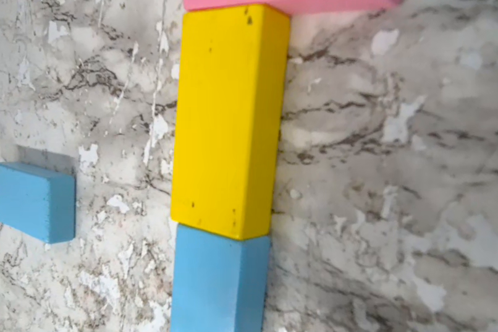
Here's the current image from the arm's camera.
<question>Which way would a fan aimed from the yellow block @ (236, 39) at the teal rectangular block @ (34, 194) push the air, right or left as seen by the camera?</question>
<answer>left</answer>
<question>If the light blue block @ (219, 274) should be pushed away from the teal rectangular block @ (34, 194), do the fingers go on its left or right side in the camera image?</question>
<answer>left</answer>
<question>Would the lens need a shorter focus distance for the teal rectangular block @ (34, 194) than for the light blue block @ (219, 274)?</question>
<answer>no</answer>
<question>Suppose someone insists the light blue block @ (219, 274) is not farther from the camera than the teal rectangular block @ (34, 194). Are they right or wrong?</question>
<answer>right</answer>
